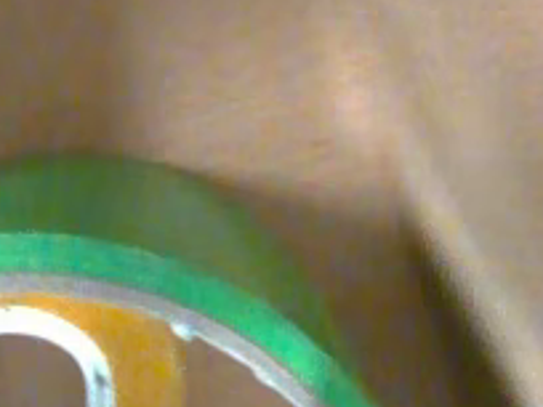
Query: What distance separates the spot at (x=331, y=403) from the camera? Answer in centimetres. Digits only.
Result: 9.3
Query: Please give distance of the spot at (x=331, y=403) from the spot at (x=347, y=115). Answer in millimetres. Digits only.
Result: 57
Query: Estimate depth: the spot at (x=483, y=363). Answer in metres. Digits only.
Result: 0.139
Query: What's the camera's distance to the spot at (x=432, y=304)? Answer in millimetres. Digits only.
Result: 146
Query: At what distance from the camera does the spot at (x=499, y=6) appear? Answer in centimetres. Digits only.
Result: 7.8
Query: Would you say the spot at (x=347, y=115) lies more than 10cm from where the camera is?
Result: Yep.
